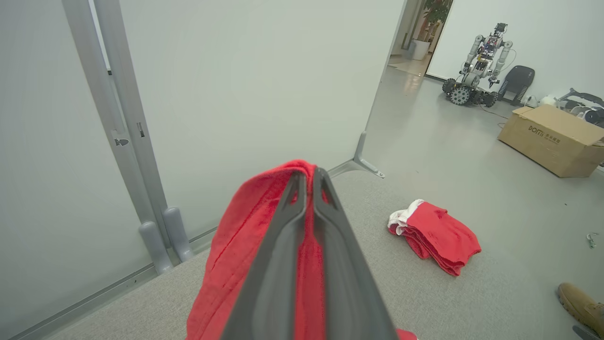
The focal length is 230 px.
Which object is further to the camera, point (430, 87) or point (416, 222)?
point (430, 87)

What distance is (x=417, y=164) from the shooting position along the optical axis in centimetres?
155.1

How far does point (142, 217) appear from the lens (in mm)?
577

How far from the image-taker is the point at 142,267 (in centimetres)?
64.6

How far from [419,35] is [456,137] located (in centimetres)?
401.6

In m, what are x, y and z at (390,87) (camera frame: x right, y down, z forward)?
(1.210, -1.025, 3.142)

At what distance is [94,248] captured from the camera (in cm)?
52.2

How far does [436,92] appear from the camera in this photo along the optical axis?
327.4 cm

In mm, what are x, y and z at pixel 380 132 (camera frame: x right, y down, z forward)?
(644, -242, 1890)

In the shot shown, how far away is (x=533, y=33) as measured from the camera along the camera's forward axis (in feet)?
9.590

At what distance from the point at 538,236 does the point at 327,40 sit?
1.383 m

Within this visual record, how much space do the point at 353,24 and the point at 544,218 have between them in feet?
4.826

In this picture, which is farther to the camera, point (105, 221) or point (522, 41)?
point (522, 41)

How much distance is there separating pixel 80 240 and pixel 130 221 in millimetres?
103

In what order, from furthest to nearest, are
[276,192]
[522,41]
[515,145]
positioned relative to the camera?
[522,41], [515,145], [276,192]

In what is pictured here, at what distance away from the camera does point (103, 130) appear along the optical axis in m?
0.432

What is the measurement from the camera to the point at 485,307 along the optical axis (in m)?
0.387

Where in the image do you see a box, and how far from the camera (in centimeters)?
(552,137), 166.3 centimeters
